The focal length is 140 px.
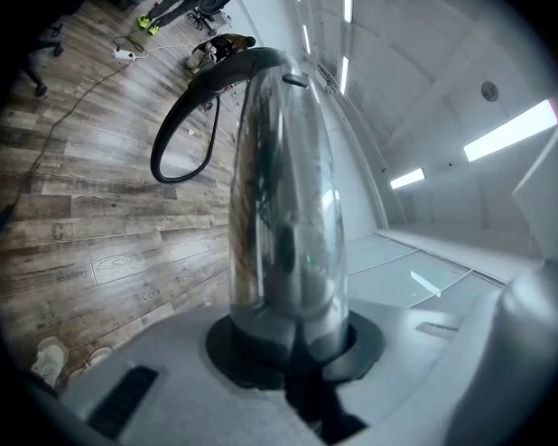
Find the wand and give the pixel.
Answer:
[283,202]

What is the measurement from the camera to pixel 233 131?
2105 millimetres

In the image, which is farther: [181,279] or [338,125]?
[338,125]

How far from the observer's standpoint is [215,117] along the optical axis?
159.8 cm

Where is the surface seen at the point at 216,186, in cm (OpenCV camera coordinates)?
(-64.1, -37.4, 131.8)

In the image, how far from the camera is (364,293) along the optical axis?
1401mm

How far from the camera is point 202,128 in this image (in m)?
1.292

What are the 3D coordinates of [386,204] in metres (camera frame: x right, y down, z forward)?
(3.363, -0.600, 3.576)

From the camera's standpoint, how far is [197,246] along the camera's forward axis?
900mm

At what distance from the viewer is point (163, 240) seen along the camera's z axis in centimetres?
67.5

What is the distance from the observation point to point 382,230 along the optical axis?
3.647 m

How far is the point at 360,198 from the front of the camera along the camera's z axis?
4038 millimetres

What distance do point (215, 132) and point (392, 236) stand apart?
4.143 metres

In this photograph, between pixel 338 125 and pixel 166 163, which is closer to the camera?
pixel 166 163

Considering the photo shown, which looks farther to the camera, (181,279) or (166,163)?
(166,163)

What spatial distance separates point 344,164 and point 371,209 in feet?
5.677

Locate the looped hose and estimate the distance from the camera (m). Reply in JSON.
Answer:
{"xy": [174, 139], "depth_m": 0.897}

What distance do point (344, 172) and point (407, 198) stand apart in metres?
2.125

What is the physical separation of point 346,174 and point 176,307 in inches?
194.17
